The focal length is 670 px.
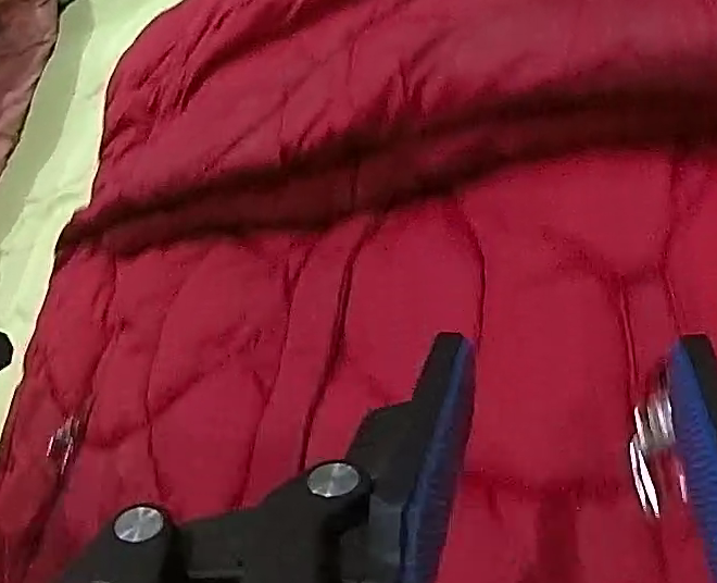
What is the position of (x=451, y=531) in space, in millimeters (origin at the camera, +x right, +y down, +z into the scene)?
(24, 72, 190)

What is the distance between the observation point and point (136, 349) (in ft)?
1.154

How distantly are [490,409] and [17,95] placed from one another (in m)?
0.781

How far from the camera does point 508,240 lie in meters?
0.226

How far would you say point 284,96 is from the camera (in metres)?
0.283

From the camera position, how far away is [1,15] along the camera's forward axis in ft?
2.369

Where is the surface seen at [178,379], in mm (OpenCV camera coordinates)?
(-89, 44, 317)

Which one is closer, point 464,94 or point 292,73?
point 464,94

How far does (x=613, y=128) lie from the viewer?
208mm

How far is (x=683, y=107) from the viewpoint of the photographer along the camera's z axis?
18.8cm

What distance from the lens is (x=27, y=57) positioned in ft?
2.489

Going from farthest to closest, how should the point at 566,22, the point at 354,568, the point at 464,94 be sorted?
the point at 464,94, the point at 566,22, the point at 354,568

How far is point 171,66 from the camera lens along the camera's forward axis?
0.365 metres

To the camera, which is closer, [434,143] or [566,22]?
[566,22]

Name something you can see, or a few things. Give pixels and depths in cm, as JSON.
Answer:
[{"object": "red quilted jacket", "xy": [530, 84], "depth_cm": 20.8}]

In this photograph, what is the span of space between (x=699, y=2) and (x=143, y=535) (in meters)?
0.201

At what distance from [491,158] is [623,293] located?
0.076 meters

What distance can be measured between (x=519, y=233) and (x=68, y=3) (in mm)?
787
